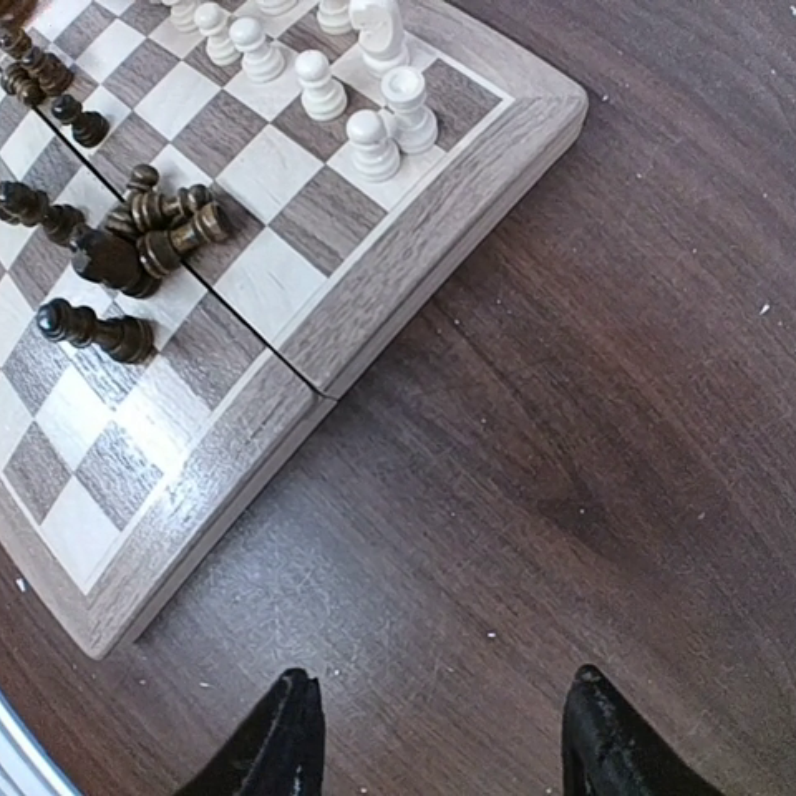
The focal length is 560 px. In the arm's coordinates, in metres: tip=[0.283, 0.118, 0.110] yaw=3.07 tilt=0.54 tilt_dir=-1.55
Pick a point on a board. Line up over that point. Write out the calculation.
Board: pixel (108, 471)
Spot straight below the gripper: (456, 582)
Error right in the image ~ -0.123 m
Error up in the image ~ 0.039 m
Image right, in the arm's axes = (cos(yaw), sin(yaw)) = (cos(3.07), sin(3.07)) = (-0.997, 0.072)
Image up, in the arm's axes = (-sin(yaw), cos(yaw)) = (-0.072, -0.997)
Move = error right * image right + error up * image up = -0.123 * (-0.997, 0.072) + 0.039 * (-0.072, -0.997) = (0.120, -0.048) m
Goal = tip + move = (0.283, 0.118) + (0.120, -0.048) = (0.403, 0.070) m
Distance to move = sqrt(0.120**2 + (-0.048)**2) = 0.129 m
Lined up before moving (within 0.02 m)? 0.129 >= 0.02, so no
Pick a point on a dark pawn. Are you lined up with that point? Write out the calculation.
Dark pawn: pixel (126, 339)
Spot straight below the gripper: (456, 582)
Error right in the image ~ -0.106 m
Error up in the image ~ 0.084 m
Image right, in the arm's axes = (cos(yaw), sin(yaw)) = (cos(3.07), sin(3.07)) = (-0.997, 0.072)
Image up, in the arm's axes = (-sin(yaw), cos(yaw)) = (-0.072, -0.997)
Move = error right * image right + error up * image up = -0.106 * (-0.997, 0.072) + 0.084 * (-0.072, -0.997) = (0.100, -0.091) m
Goal = tip + move = (0.283, 0.118) + (0.100, -0.091) = (0.383, 0.027) m
Distance to move = sqrt(0.100**2 + (-0.091)**2) = 0.135 m
Lined up (within 0.02 m)? 0.135 >= 0.02, so no
